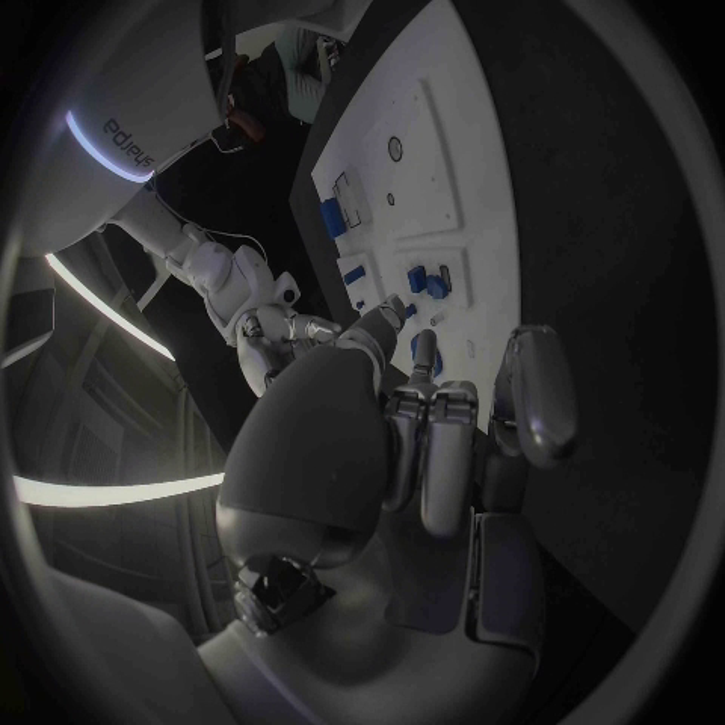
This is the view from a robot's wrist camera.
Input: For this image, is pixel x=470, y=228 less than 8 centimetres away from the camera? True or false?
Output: False
